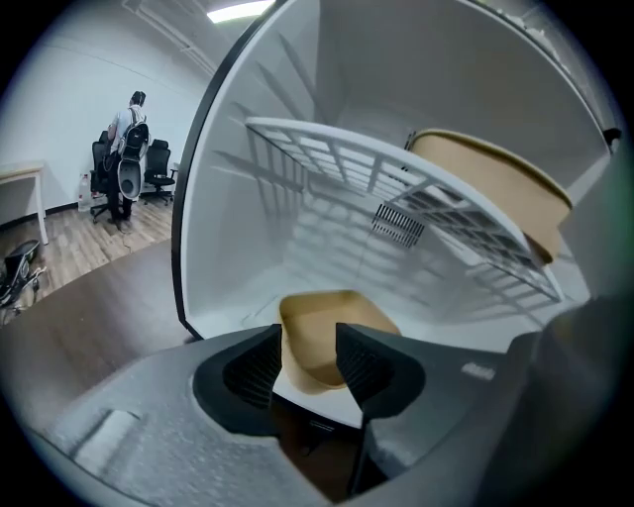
**Guess how far the point at column 409, row 204 is from the lens. Tell me briefly.**
6.1 in.

**Find the distance between the point at column 330, row 155 and the camera. Tell me briefly.**
Depth: 4.7 in.

**Tell me the distance between the camera and the point at column 414, row 224. Tell me briefly.**
Its depth is about 9.0 in.

**Of the point at column 430, row 322 and the point at column 221, row 281, which sits deeper in the scene? Tell me briefly.**
The point at column 430, row 322 is more distant.

**Tell me how far into the scene the point at column 279, row 252 sits, measured from the camera. Tell me briefly.**
10.8 in from the camera.

**How far are the point at column 330, row 155 and the point at column 409, row 204 from each other? Tell me briefly.**
It comes to 4.3 in.

**Estimate the camera's range to the point at column 350, row 210. Tell me briefly.**
Roughly 10.0 in from the viewpoint.

